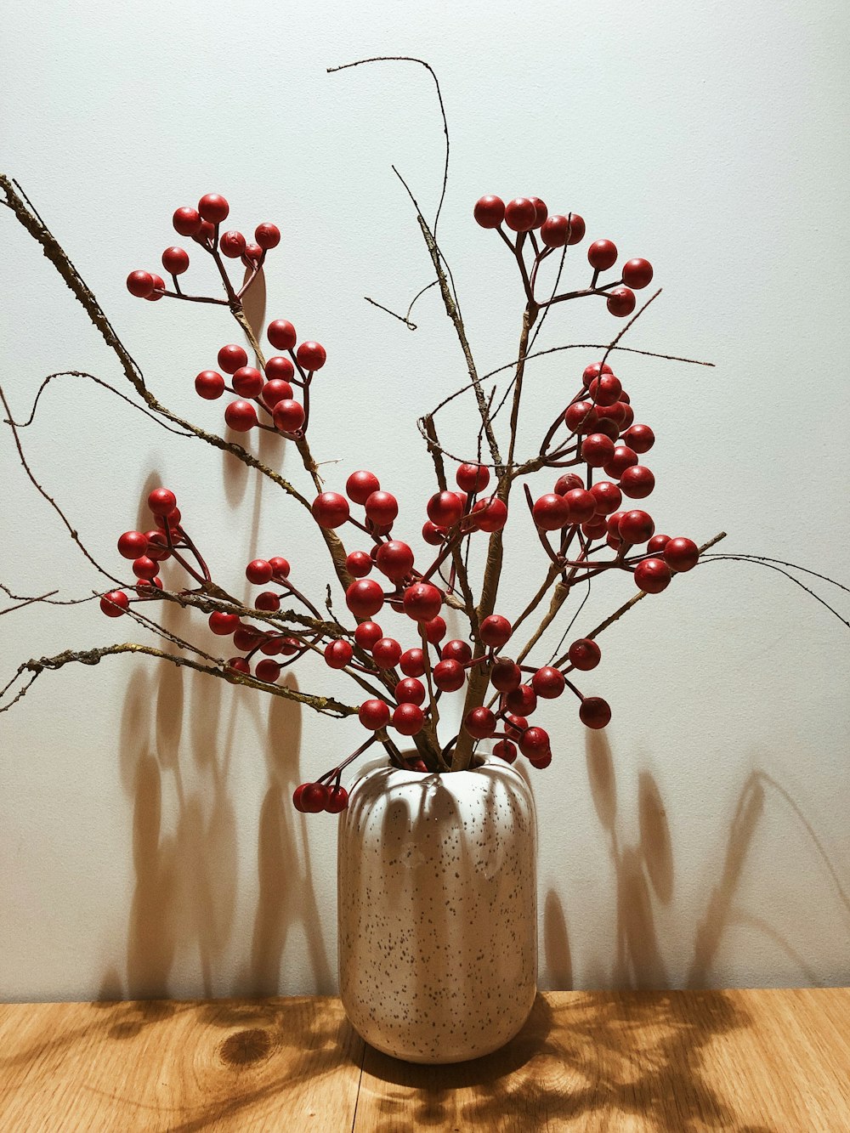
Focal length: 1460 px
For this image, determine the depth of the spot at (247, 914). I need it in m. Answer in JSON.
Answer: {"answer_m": 1.017}
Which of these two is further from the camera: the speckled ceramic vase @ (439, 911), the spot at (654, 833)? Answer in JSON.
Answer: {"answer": "spot at (654, 833)"}
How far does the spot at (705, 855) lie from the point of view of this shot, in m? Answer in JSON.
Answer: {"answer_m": 1.019}
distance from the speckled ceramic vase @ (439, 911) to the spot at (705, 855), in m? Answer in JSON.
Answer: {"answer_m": 0.240}
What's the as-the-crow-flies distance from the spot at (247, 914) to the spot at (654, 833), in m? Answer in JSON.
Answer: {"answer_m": 0.289}
